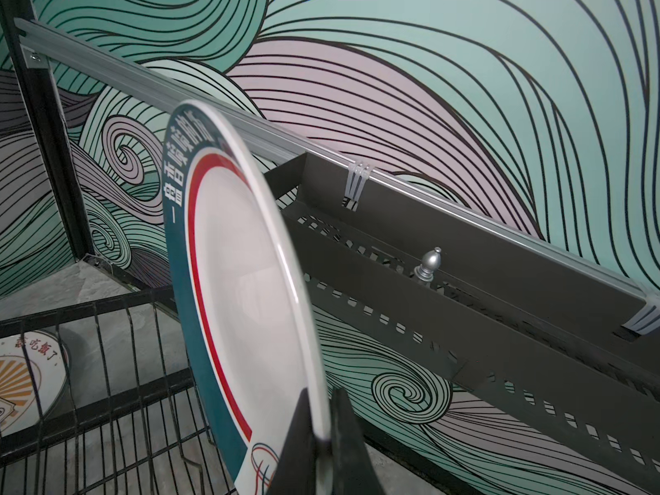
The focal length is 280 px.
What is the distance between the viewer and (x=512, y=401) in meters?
0.189

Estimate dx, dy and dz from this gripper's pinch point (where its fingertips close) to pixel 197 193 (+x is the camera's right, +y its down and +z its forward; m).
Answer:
(-0.069, -0.077, 0.055)

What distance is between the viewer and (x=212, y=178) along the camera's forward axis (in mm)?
134

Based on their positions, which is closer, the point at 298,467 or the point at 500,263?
the point at 298,467

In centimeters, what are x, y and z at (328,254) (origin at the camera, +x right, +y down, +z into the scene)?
(-0.1, 0.4, 19.2)

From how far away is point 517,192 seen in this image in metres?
0.274

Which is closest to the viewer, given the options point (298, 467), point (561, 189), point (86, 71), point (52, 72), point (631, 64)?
point (298, 467)

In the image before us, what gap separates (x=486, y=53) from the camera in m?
0.237

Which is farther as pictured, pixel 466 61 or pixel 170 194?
pixel 466 61

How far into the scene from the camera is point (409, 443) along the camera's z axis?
1.647 ft

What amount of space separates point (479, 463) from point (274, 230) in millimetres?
574

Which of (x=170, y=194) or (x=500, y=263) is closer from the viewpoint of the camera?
(x=170, y=194)

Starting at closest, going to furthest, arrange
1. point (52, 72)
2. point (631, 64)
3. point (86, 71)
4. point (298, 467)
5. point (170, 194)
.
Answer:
point (298, 467)
point (170, 194)
point (631, 64)
point (86, 71)
point (52, 72)

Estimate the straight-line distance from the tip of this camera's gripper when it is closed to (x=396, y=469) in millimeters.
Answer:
466

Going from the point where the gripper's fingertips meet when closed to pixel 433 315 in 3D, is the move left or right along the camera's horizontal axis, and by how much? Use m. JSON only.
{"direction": "right", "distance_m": 0.070}

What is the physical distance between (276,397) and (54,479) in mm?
418

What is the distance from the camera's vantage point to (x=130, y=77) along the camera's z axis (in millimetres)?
349

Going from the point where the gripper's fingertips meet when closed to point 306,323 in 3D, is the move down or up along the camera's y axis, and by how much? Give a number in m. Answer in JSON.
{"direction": "up", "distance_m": 0.031}

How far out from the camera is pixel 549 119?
24.1 centimetres

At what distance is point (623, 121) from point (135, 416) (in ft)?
2.087

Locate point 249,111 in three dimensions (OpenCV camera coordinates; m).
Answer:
(-0.099, -0.159, 0.340)

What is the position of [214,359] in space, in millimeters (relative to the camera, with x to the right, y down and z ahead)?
(-75, 69, 180)

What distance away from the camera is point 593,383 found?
0.160m

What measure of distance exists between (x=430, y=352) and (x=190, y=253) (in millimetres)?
178

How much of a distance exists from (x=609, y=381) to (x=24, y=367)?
2.181 feet

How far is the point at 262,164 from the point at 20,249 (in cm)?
53.4

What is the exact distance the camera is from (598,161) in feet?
0.792
